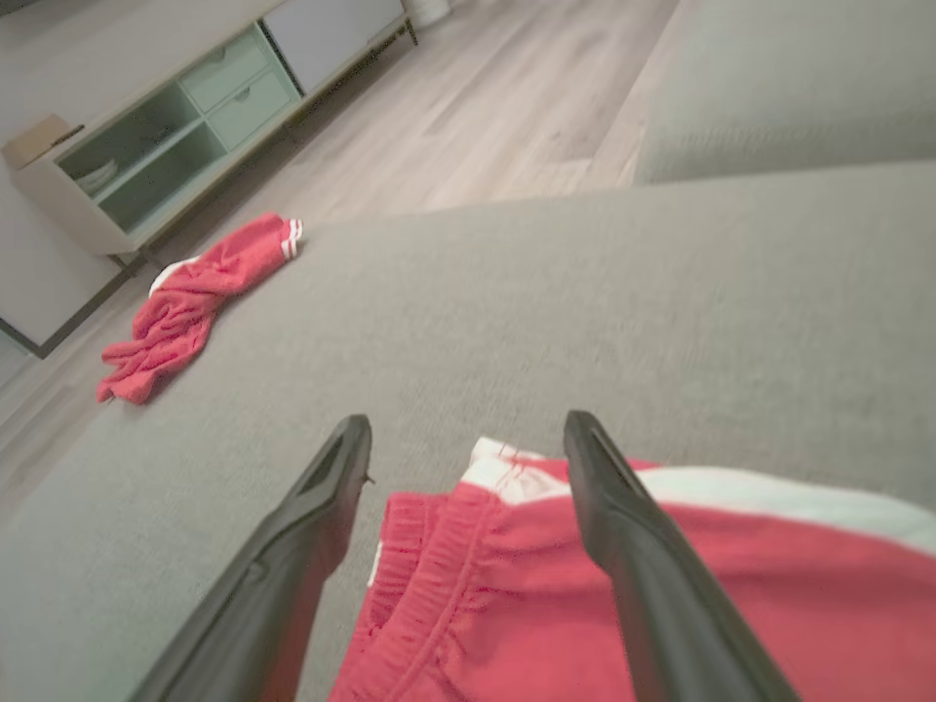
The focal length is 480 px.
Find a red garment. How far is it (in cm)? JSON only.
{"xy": [237, 264], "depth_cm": 49.2}
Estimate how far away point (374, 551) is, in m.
0.223
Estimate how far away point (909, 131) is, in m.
0.338
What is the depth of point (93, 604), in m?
0.297
